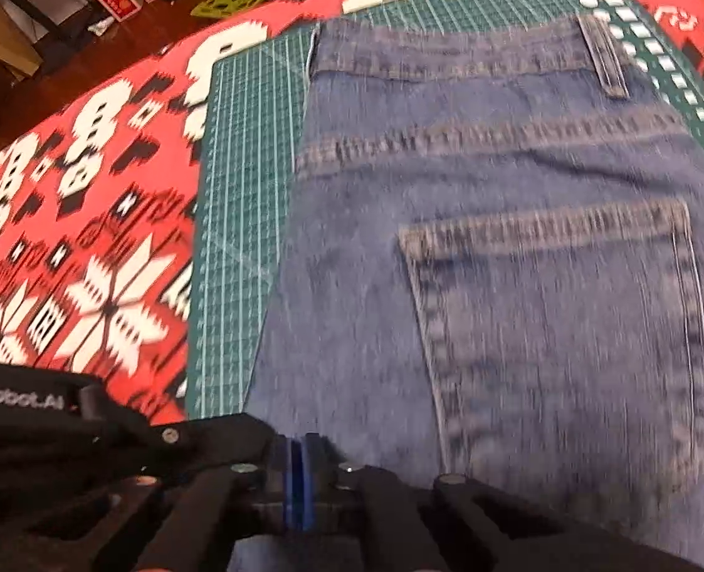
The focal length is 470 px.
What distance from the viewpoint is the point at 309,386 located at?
6.80 inches

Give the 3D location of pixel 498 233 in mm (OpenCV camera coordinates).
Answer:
(55, -20, 168)

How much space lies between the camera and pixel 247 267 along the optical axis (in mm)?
223

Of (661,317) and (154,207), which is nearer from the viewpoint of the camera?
(661,317)

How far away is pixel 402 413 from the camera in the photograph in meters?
0.16

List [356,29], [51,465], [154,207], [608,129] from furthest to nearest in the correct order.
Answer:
[154,207] → [356,29] → [608,129] → [51,465]

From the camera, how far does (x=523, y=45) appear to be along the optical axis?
199mm

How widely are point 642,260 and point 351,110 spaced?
0.442 ft

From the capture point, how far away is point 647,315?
143 millimetres

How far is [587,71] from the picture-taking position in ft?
0.59

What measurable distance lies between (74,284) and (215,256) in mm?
117

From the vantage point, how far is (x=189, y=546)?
5.8 cm

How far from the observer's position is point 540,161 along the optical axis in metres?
0.18

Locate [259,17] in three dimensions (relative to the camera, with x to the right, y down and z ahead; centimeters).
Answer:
(-6.6, -21.6, 32.3)

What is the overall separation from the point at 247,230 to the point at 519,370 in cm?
14.8

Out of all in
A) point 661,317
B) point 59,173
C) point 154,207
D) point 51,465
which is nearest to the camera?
point 51,465

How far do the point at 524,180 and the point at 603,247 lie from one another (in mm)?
41

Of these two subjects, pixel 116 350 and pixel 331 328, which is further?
pixel 116 350

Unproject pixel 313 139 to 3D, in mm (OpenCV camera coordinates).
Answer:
(-15, -64, 195)

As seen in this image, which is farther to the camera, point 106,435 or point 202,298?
point 202,298

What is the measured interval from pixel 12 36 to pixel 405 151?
258.6 centimetres

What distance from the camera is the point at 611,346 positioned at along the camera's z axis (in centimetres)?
14.5
